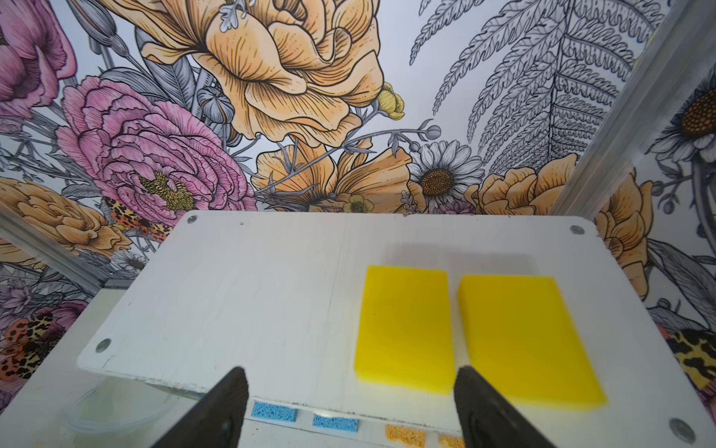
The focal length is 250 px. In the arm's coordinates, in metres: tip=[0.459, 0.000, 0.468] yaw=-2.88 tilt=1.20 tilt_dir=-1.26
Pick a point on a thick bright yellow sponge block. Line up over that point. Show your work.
Thick bright yellow sponge block: at (404, 350)
Going straight down, the gripper lands at: (367, 426)
Gap right in the picture: about 0.030 m
Gap up in the picture: about 0.039 m
Picture right, in the arm's axes = (cos(yaw), sin(yaw)) = (cos(-2.88), sin(-2.88)) = (-0.966, -0.259)
Picture up, in the arm's axes = (-sin(yaw), cos(yaw)) = (0.259, -0.966)
Move = gap right * picture right + gap up * picture up = 0.030 * (-0.966, -0.259) + 0.039 * (0.259, -0.966) = (-0.019, -0.045) m
New position = tip + move = (0.459, 0.000) + (-0.019, -0.045) = (0.440, -0.045) m
Length of the move = sqrt((-0.019)^2 + (-0.045)^2) = 0.049 m
Already lined up (within 0.02 m)? 0.049 >= 0.02, so no
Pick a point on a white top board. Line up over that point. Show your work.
White top board: at (244, 294)
Going straight down, the gripper lands at: (367, 426)
Gap right in the picture: about -0.122 m
Gap up in the picture: about 0.108 m
Picture right, in the arm's axes = (cos(yaw), sin(yaw)) = (cos(-2.88), sin(-2.88)) = (-0.966, -0.259)
Picture up, in the arm's axes = (-sin(yaw), cos(yaw)) = (0.259, -0.966)
Move = gap right * picture right + gap up * picture up = -0.122 * (-0.966, -0.259) + 0.108 * (0.259, -0.966) = (0.146, -0.073) m
New position = tip + move = (0.459, 0.000) + (0.146, -0.073) = (0.605, -0.073) m
Length of the move = sqrt(0.146^2 + (-0.073)^2) = 0.163 m
Already lined up (within 0.02 m)? 0.163 >= 0.02, so no
